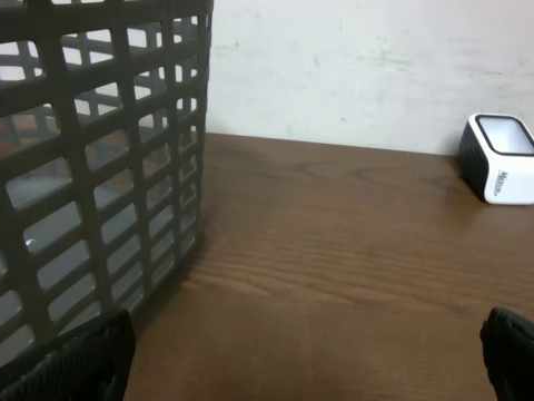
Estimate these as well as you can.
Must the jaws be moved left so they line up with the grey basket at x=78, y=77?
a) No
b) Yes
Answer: b
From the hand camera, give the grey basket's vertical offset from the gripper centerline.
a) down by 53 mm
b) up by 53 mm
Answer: b
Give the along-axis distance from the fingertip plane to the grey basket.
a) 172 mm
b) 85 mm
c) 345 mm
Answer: b
